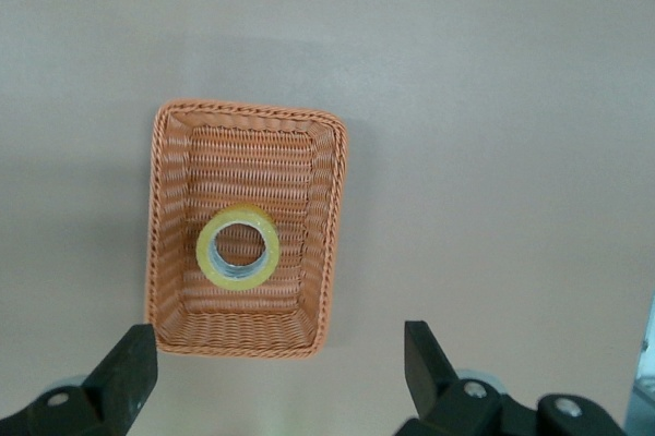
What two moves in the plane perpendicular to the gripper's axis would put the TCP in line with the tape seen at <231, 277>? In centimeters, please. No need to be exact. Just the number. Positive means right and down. [-9, 13]
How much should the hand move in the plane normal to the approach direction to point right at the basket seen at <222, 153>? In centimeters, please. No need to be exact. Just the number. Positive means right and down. [-10, -4]
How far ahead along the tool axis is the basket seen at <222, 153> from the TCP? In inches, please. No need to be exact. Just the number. 17
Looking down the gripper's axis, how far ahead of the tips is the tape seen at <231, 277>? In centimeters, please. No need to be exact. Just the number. 40
